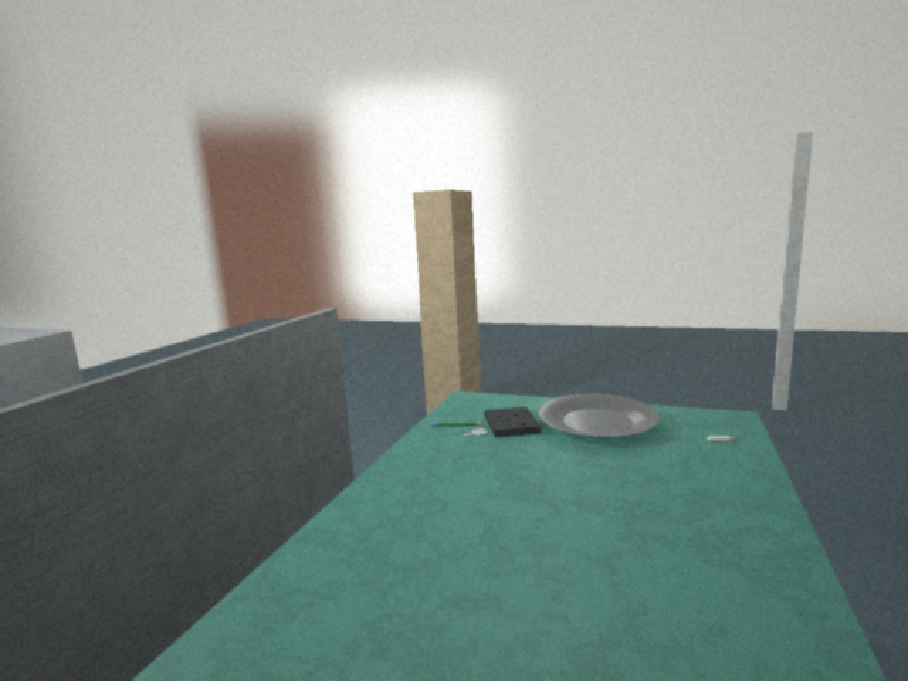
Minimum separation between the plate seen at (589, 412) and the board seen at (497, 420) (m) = 0.009 meters
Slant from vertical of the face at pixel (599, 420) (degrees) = 90°
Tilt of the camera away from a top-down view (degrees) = 77°
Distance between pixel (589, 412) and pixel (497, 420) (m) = 0.203 meters
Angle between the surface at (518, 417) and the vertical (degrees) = 90°
